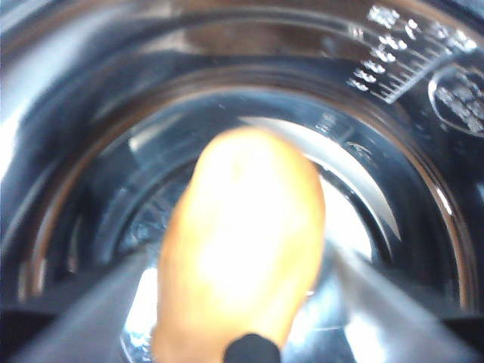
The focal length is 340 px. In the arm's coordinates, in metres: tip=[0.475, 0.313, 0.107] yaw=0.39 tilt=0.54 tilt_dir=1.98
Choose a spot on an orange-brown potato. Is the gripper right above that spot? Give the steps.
Orange-brown potato: at (242, 242)
Spot straight below the gripper: (250, 262)
Gap right in the picture ~ -0.003 m
Gap up in the picture ~ 0.007 m
Picture right, in the arm's axes = (cos(yaw), sin(yaw)) = (cos(0.39), sin(0.39)) = (0.925, 0.380)
Picture up, in the arm's axes = (-sin(yaw), cos(yaw)) = (-0.380, 0.925)
Move = gap right * picture right + gap up * picture up = -0.003 * (0.925, 0.380) + 0.007 * (-0.380, 0.925) = (-0.005, 0.005) m
Target = tip + move = (0.475, 0.313) + (-0.005, 0.005) = (0.470, 0.318) m
Distance to move = sqrt((-0.005)**2 + 0.005**2) = 0.007 m
Lined up (within 0.02 m)? 0.007 < 0.02, so yes
